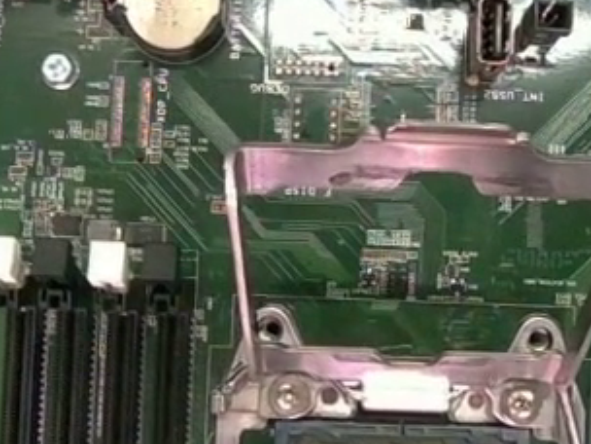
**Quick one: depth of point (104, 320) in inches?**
~6.2 inches.

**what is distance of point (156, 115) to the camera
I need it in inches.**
~6.5 inches.

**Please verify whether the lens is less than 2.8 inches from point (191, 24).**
No.

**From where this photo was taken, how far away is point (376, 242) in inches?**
~6.3 inches.

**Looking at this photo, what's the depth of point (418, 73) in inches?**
~6.4 inches.

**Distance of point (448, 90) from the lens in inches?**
~6.4 inches.

